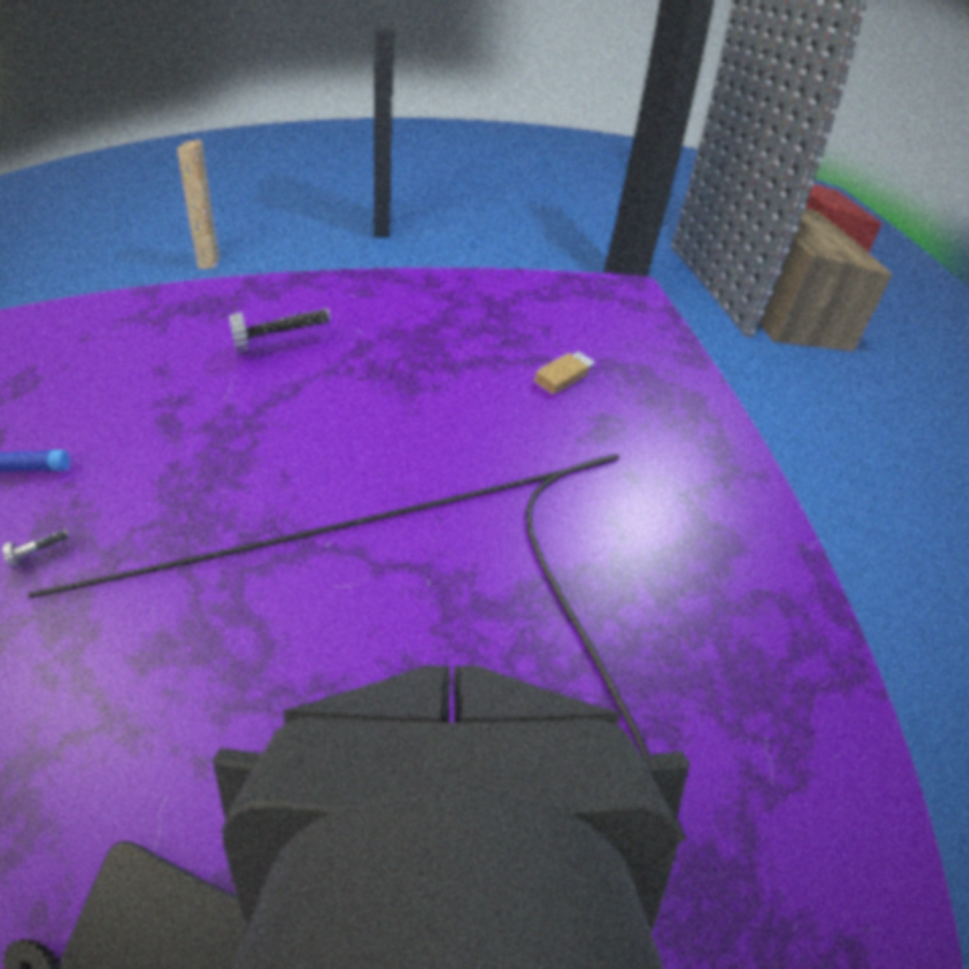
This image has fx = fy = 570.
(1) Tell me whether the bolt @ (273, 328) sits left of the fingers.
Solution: yep
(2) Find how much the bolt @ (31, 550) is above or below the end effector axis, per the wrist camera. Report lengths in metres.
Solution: up: 0.013
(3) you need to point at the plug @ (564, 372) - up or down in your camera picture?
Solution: up
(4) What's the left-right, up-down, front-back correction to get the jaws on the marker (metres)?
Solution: left: 0.268, up: 0.058, forward: 0.128
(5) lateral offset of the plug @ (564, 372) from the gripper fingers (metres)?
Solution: right: 0.072
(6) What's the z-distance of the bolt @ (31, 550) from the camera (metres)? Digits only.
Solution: 0.244
